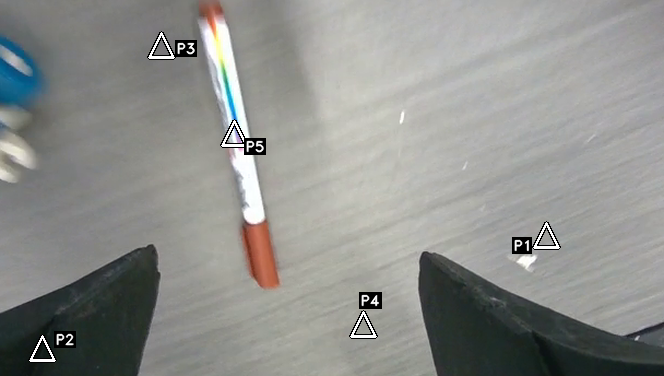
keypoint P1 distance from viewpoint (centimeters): 28.1
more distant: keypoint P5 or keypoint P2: keypoint P5
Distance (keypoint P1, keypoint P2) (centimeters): 26.8
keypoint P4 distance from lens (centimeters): 28.7
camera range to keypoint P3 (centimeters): 19.0
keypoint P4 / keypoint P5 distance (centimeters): 14.7
